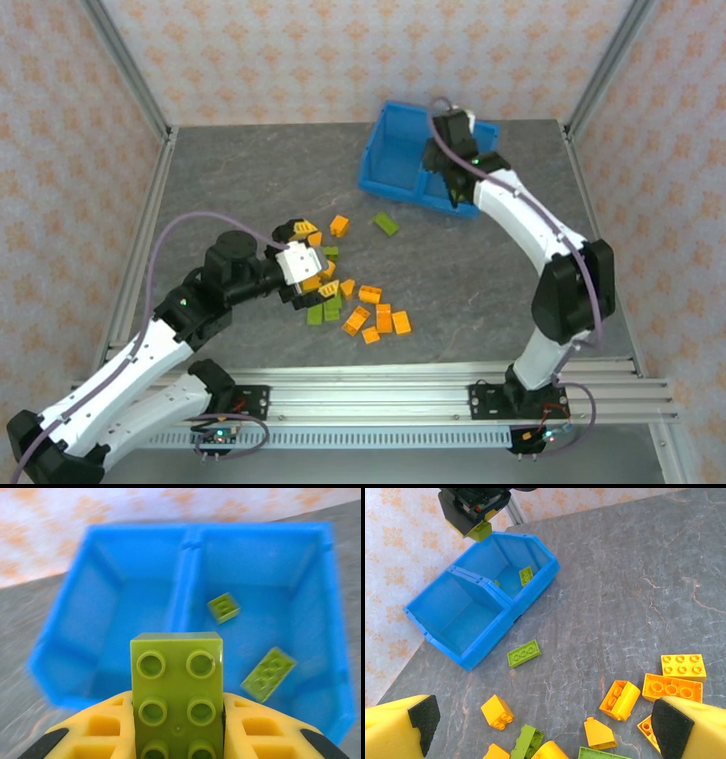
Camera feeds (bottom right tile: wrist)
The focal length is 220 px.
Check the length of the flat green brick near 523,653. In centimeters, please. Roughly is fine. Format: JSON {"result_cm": 7}
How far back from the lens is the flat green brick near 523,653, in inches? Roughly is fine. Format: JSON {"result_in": 17}
